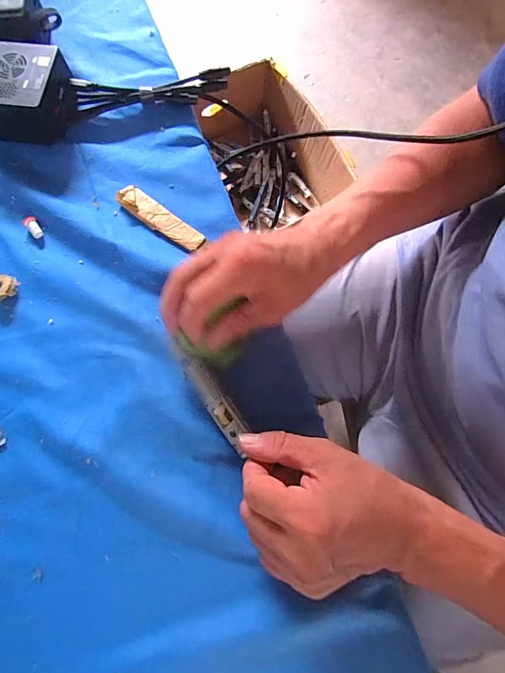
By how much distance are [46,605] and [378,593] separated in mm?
230

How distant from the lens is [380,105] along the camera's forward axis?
3.508 feet

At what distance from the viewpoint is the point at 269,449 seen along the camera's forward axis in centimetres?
26.6

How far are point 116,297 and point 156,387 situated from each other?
0.084 m

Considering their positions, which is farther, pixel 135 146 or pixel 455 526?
pixel 135 146

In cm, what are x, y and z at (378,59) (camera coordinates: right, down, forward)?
(36.6, -82.0, 106.2)

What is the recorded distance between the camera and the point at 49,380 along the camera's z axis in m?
0.298

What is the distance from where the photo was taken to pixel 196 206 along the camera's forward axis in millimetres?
331

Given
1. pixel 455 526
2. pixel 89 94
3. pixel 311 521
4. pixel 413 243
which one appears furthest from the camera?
pixel 413 243

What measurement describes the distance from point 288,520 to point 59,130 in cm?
38.0

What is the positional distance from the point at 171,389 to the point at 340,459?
0.431 ft

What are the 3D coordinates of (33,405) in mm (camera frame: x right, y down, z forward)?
(-176, 54, 292)

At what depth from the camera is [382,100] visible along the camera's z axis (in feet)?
3.490

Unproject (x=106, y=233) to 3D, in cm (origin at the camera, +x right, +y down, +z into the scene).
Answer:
(-13.0, -9.2, 31.4)

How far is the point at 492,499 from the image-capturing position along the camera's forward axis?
13.89 inches

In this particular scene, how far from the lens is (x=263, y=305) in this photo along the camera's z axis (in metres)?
0.270

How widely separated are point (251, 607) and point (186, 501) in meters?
0.079

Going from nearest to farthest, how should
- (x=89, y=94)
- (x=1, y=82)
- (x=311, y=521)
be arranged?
(x=311, y=521) < (x=1, y=82) < (x=89, y=94)

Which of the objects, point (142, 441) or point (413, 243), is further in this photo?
point (413, 243)

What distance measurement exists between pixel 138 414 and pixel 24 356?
0.110 m

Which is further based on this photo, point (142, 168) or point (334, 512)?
point (142, 168)

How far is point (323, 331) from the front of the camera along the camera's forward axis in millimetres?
404

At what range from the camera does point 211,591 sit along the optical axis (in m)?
0.281
